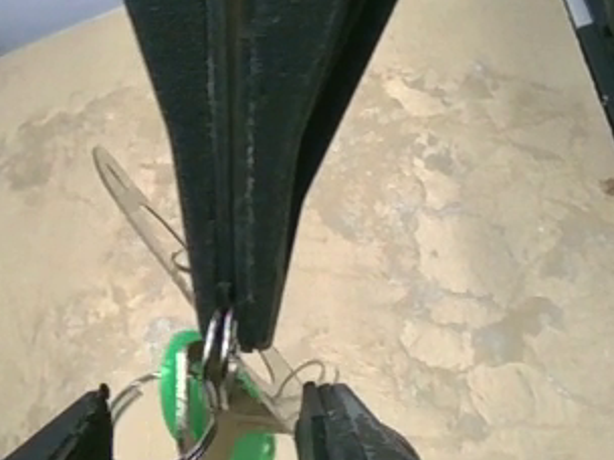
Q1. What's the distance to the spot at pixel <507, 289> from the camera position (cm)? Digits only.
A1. 45.7

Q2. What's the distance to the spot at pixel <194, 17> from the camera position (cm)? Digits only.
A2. 11.8

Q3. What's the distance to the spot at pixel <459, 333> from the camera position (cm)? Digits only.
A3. 45.2

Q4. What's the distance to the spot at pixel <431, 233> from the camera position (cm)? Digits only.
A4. 49.5

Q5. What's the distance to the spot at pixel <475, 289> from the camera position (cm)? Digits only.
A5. 46.4

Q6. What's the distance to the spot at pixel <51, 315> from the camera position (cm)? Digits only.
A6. 57.0

